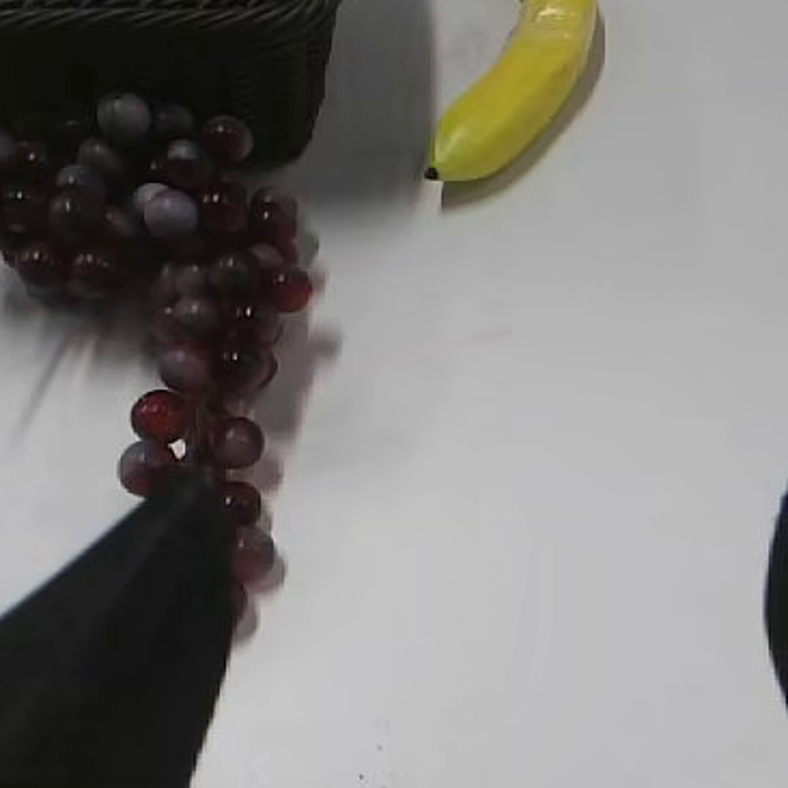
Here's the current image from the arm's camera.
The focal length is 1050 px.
Operator: How far ahead, along the approach direction, is the grape at (149,270) from the gripper fingers (centimetres)? Reply in plain English.
Robot: Along the gripper's pointing direction, the grape at (149,270) lies ahead of the fingertips by 25.1cm.
Operator: What's the left-right separation from the fingertips to the grape at (149,270) (centimetres)? Reply in plain English.
Robot: Centering the tool tip on the grape at (149,270) calls for a sideways translation of 12.1cm to the left.
